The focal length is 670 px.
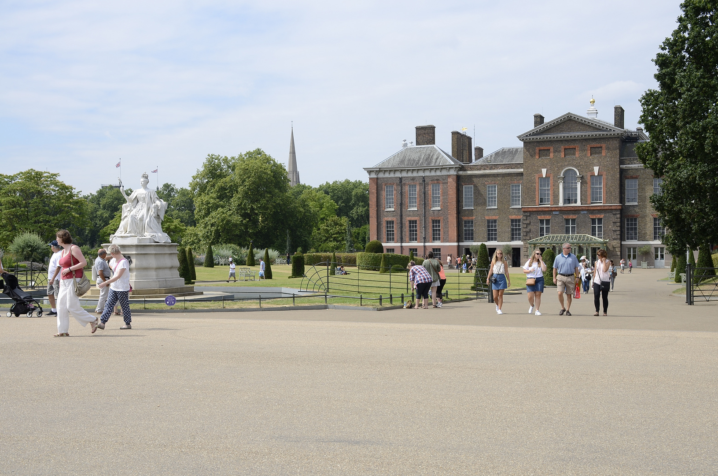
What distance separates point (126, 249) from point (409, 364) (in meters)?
17.9

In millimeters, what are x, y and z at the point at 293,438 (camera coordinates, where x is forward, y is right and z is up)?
(5371, -524, -1610)

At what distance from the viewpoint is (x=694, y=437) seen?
5.35 m

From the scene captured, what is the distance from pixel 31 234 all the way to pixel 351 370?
5296cm

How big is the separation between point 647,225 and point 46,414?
64.2 m

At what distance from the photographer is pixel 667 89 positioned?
90.5 feet

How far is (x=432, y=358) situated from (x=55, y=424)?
506cm

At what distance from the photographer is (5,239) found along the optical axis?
61.9 metres

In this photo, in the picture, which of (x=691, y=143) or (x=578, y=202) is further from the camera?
(x=578, y=202)

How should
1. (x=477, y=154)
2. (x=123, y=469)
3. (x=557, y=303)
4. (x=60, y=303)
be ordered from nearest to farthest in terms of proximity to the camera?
(x=123, y=469)
(x=60, y=303)
(x=557, y=303)
(x=477, y=154)

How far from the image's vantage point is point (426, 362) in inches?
355

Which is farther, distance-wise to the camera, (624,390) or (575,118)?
(575,118)

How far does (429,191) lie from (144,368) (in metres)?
62.4

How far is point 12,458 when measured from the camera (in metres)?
4.93

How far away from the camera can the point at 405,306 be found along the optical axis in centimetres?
2022

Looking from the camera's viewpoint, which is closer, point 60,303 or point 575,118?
point 60,303

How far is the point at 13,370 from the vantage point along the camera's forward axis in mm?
8367

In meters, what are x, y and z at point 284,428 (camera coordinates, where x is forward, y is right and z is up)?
(5.65, -0.63, -1.61)

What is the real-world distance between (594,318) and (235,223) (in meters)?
54.3

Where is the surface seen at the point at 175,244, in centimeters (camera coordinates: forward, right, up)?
(2498, -687, -26)

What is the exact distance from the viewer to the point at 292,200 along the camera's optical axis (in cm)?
7162

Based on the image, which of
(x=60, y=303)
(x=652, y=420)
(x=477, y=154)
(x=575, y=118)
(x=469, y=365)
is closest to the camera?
(x=652, y=420)

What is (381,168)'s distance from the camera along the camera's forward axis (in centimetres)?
7094
